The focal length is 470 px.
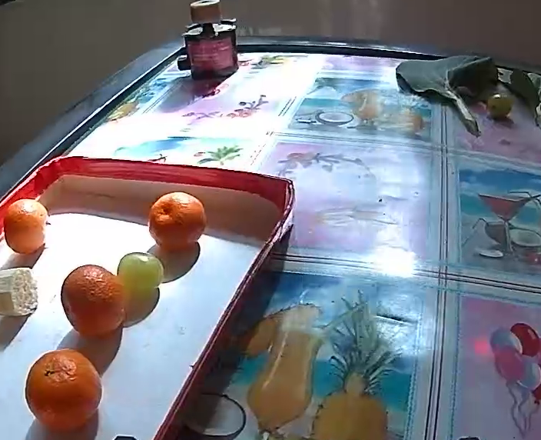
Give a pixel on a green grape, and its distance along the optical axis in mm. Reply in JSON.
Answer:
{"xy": [140, 270], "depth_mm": 249}

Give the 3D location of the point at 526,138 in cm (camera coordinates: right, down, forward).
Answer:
(22.8, -8.4, 38.3)

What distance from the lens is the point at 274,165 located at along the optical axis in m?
0.36

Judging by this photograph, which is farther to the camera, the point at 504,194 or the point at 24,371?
the point at 504,194

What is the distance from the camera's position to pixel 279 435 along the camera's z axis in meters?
0.19

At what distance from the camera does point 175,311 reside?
24.8cm

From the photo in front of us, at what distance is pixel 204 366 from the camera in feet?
0.63

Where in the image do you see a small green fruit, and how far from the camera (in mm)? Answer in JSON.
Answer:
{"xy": [497, 105], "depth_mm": 407}

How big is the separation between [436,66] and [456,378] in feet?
1.31

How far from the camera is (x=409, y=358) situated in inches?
8.34

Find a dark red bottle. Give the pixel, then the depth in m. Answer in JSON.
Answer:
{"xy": [211, 47], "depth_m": 0.512}

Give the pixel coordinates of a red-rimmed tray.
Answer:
(227, 305)

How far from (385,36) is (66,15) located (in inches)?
37.63

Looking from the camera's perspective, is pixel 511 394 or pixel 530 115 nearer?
pixel 511 394

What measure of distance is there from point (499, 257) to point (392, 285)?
0.07m

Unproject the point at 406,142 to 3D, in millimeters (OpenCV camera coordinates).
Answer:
(110, -66, 378)

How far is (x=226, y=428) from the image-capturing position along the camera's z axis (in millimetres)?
193

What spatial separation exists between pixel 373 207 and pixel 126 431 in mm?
206

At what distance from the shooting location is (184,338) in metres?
0.23

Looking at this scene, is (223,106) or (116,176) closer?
(116,176)

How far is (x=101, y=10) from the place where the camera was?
128.5 cm
